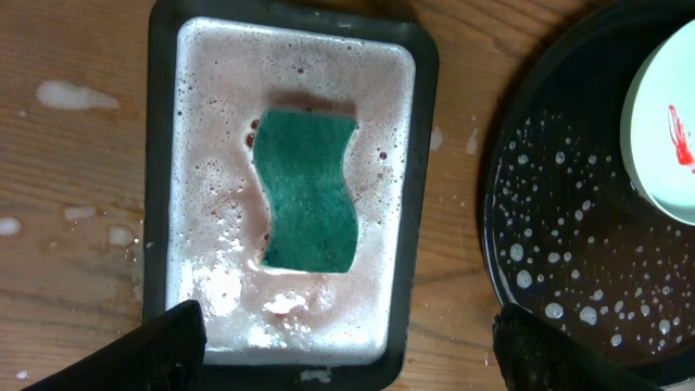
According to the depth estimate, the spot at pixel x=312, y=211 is 9.9 in from the camera.
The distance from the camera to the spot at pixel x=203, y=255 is 10.3 in.
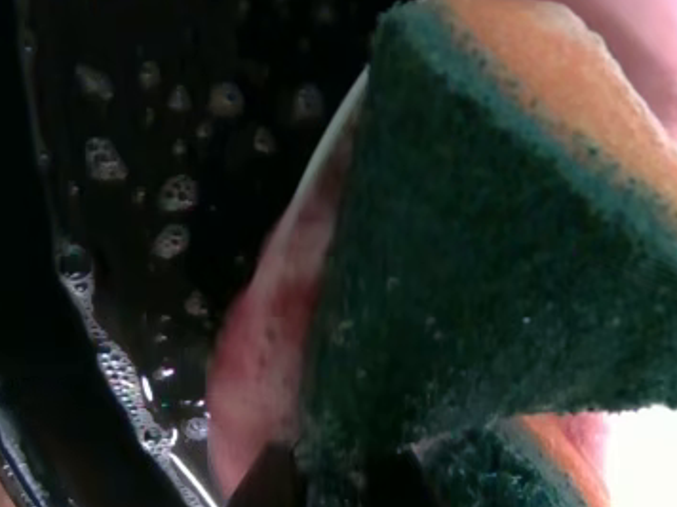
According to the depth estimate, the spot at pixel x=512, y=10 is 3.2 in from the camera.
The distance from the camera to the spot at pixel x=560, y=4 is 3.4 in.
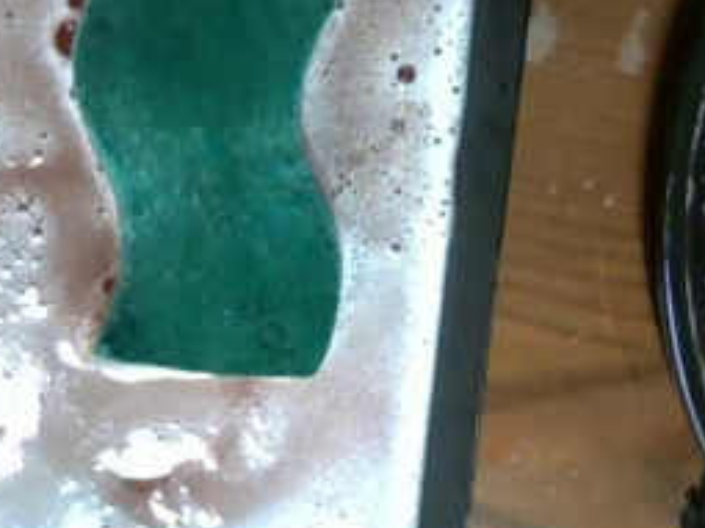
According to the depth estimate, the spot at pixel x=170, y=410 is 11.0 in from the camera.
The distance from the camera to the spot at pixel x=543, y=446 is 12.5 in.
